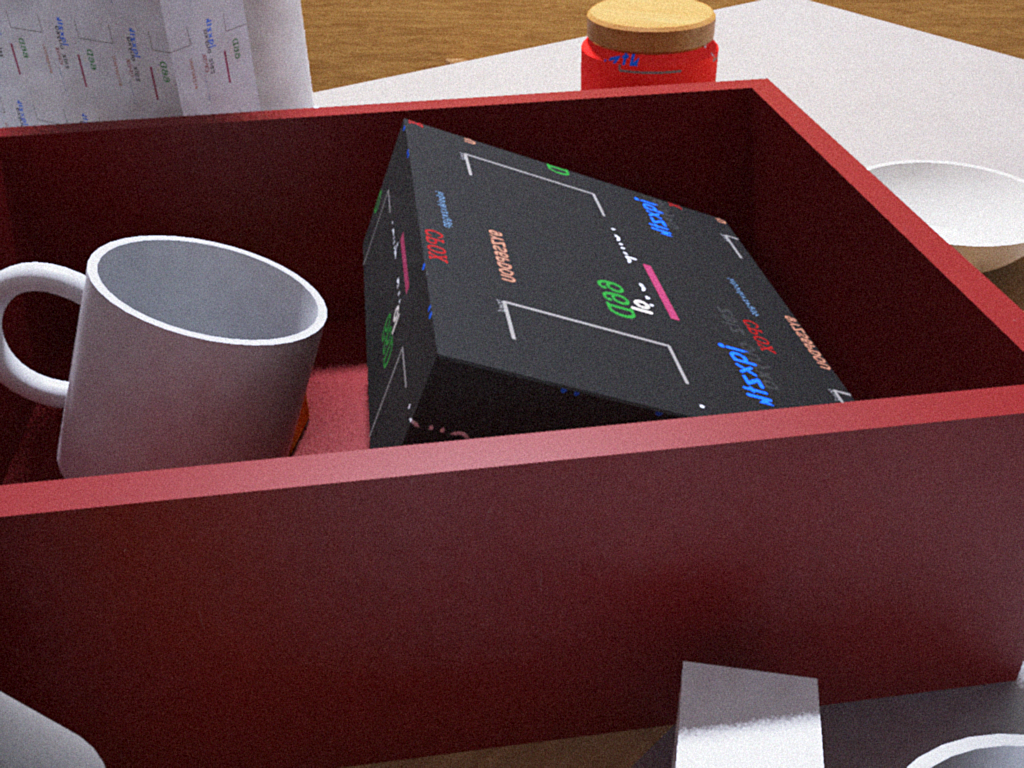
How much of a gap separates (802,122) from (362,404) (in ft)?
0.822

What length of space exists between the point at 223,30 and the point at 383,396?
286 millimetres

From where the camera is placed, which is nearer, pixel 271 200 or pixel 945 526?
pixel 945 526

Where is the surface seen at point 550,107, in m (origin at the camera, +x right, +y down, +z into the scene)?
(0.020, -0.140, 0.519)

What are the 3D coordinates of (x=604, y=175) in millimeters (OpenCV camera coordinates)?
(49, -111, 544)

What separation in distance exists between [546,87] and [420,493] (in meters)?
0.695

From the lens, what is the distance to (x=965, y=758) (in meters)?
0.228

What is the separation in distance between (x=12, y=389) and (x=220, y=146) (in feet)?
0.594

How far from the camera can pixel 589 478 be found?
282 mm

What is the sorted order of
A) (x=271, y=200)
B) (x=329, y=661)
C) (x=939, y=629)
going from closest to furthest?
(x=329, y=661) < (x=939, y=629) < (x=271, y=200)

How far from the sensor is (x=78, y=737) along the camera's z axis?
0.209 metres

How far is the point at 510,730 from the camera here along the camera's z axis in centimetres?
33.8

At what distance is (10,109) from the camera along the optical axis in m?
0.602

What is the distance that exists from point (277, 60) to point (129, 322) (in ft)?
1.315

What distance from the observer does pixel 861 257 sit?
1.381 feet

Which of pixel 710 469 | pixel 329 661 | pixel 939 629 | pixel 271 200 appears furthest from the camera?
pixel 271 200

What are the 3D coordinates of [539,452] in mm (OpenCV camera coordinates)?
(8, 19, 280)

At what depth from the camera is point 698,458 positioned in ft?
0.930

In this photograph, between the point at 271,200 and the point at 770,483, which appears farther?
the point at 271,200

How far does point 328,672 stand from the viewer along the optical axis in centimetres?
31.1

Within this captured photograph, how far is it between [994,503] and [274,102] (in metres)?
0.543

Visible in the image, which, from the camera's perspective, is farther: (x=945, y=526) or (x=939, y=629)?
(x=939, y=629)

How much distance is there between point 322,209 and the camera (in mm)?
533
